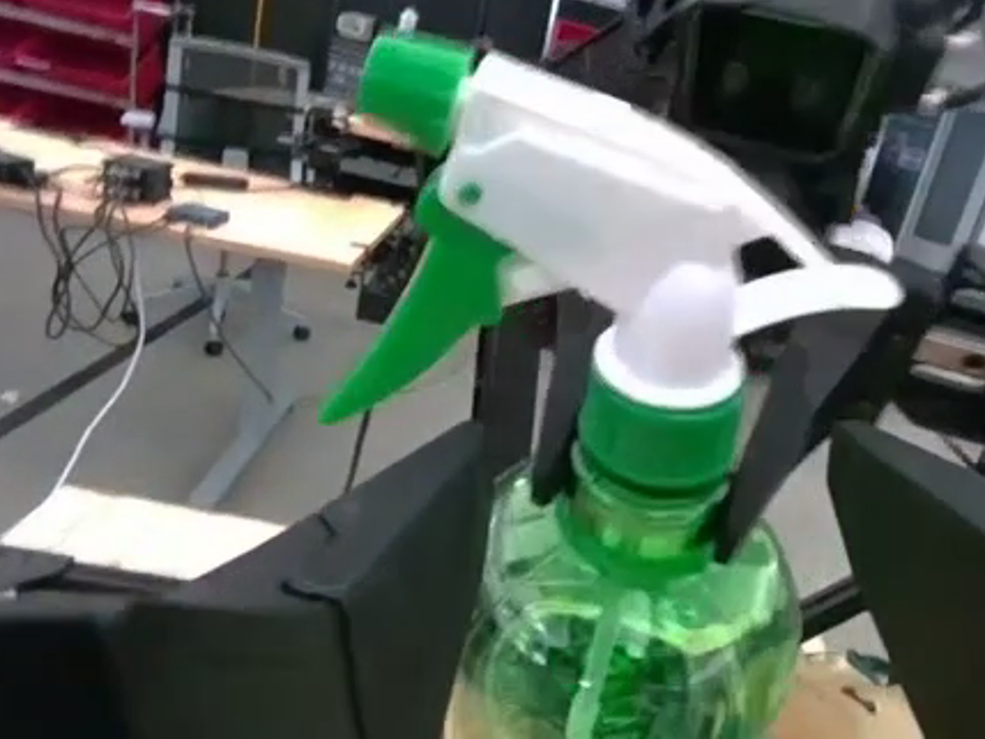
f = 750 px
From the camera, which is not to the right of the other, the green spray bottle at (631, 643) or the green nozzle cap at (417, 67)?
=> The green nozzle cap.
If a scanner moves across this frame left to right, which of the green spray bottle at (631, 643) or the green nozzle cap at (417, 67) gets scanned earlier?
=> The green nozzle cap.
